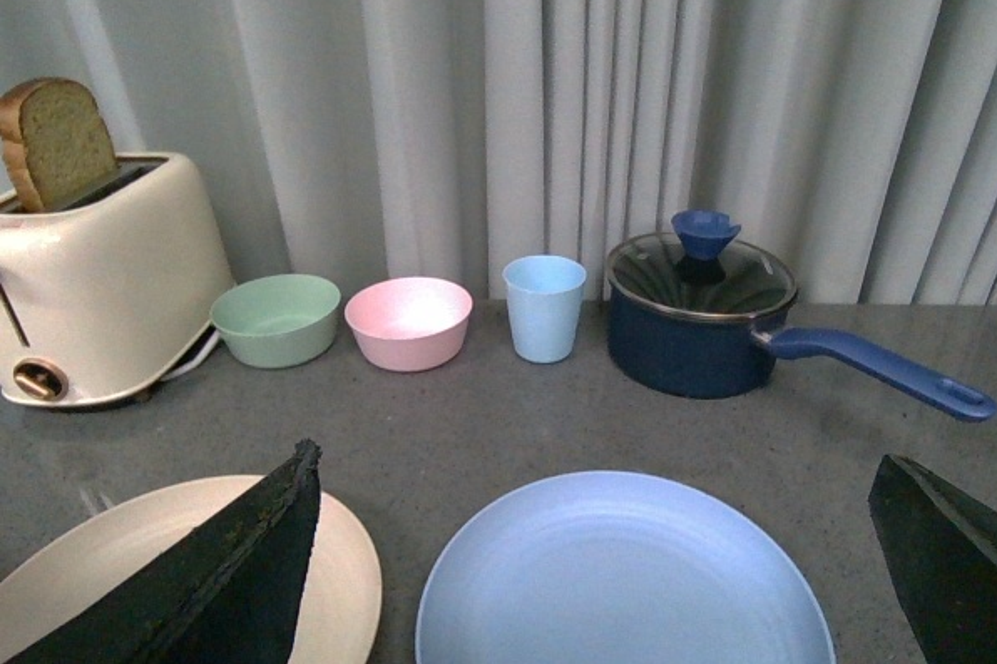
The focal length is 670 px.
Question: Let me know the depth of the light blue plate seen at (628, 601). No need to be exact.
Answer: It's about 39cm away.

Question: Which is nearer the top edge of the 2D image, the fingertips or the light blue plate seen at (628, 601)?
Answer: The fingertips are closer to the top edge than the light blue plate seen at (628, 601).

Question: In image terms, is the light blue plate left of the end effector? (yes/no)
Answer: no

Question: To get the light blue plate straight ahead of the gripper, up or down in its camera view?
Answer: Down, in its own frame.

